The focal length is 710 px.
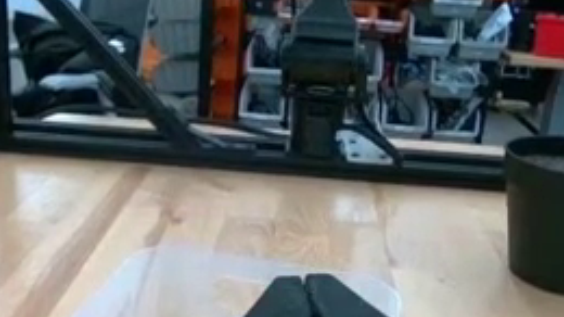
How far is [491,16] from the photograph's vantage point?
2248 millimetres

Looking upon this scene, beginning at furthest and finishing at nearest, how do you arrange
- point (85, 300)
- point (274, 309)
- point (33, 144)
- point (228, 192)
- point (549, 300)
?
point (33, 144) > point (228, 192) > point (549, 300) > point (85, 300) > point (274, 309)

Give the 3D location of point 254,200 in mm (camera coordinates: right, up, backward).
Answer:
(-27, -41, -674)

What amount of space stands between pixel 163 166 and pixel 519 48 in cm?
186.7

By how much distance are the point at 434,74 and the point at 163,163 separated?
1.68 metres

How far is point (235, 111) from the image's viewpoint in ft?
8.75

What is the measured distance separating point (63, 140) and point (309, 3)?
0.30 metres

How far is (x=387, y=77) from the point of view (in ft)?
7.63

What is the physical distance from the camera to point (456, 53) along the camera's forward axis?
2259 mm

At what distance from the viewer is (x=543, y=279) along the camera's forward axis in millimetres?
537

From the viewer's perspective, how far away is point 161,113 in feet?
2.46

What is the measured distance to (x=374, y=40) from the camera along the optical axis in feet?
7.48

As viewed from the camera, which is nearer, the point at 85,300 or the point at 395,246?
the point at 85,300

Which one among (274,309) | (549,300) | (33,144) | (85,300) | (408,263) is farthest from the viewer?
(33,144)

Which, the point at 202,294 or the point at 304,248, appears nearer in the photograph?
the point at 202,294

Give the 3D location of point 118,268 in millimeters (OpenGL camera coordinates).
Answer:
(-124, -83, -518)

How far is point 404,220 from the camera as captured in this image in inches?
25.71

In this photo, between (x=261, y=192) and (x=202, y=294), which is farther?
(x=261, y=192)

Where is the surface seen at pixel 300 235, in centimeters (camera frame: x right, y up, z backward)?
(1.5, -6.6, -60.2)

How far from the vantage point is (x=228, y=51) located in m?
2.64

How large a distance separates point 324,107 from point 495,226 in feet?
0.70

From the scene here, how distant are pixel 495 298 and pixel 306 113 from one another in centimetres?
30.8

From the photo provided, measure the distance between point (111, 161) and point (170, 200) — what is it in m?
0.13
